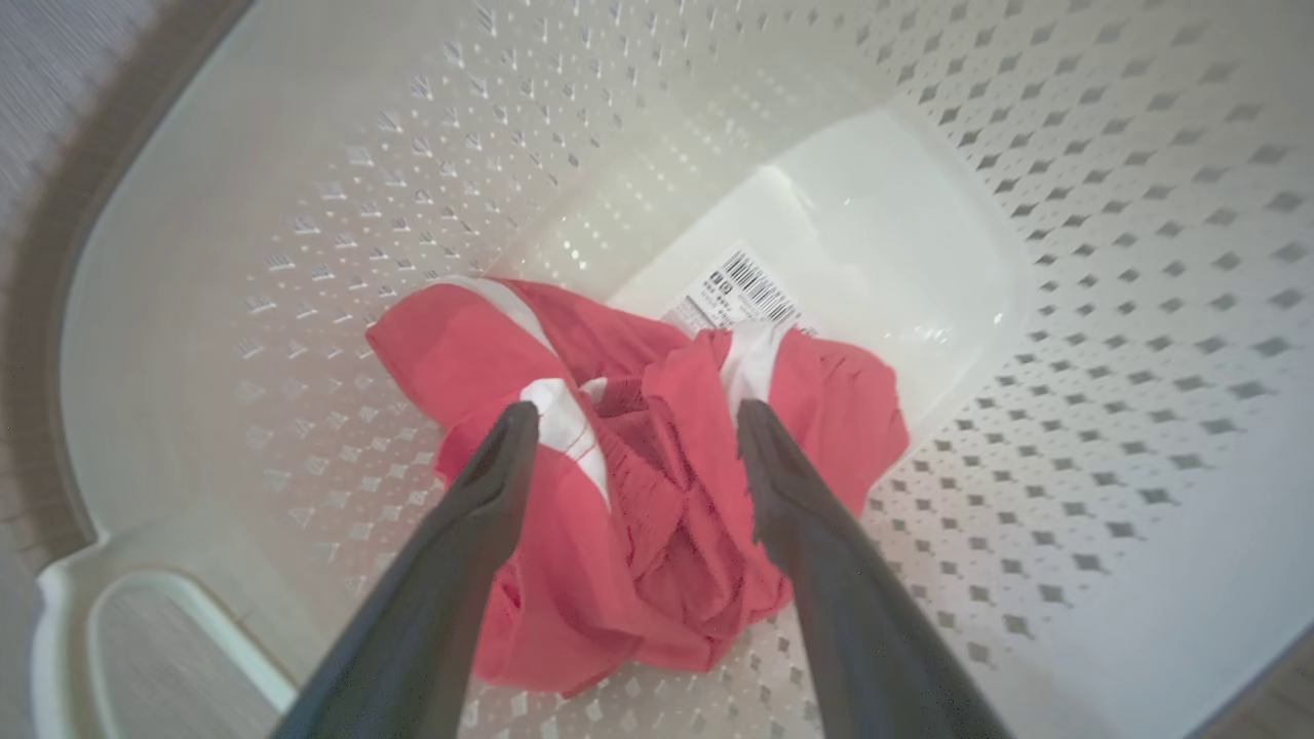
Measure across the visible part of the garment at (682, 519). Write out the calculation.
True size ≈ 14.7 cm
Edges: (615, 310), (725, 653)
Size in the image = √((725 - 615)² + (653 - 310)²) = 360 px
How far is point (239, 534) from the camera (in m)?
0.137
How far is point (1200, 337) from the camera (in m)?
0.143
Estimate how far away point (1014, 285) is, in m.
0.210
